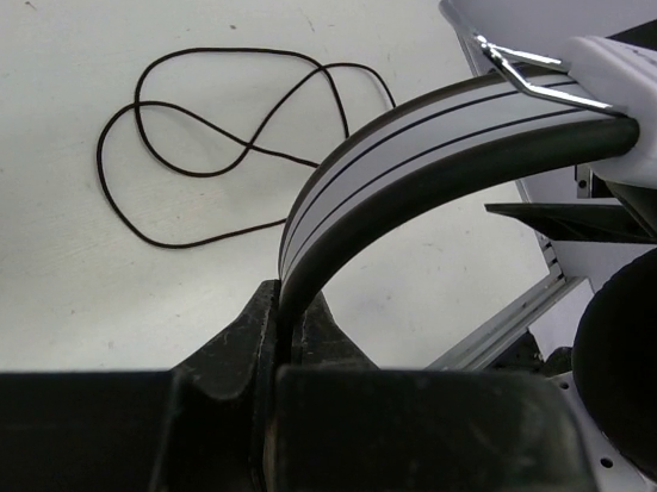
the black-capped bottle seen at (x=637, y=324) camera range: Not in frame.
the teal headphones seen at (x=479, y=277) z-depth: Not in the image.
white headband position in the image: (x=415, y=142)
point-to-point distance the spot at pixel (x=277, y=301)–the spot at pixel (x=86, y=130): 402 millimeters.
